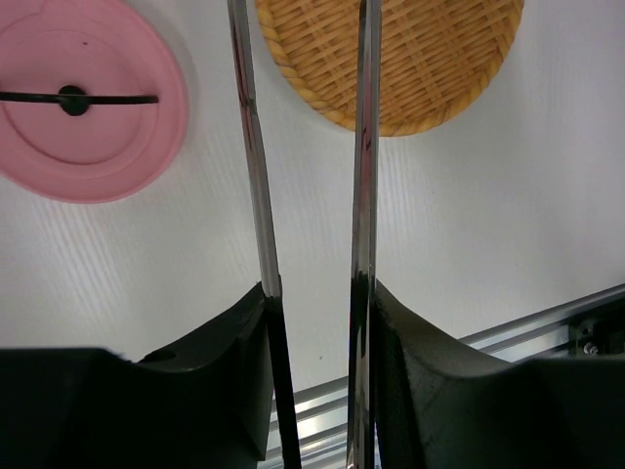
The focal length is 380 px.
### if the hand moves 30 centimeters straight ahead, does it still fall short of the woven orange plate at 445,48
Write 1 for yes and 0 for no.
0

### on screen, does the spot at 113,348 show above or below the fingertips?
In the image, the spot at 113,348 is below the fingertips.

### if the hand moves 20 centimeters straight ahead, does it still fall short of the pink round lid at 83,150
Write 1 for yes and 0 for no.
0

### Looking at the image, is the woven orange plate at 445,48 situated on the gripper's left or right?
Right.

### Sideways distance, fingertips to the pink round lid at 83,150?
About 14.1 centimeters to the left.

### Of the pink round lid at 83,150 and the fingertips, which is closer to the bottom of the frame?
The fingertips are closer to the bottom edge than the pink round lid at 83,150.

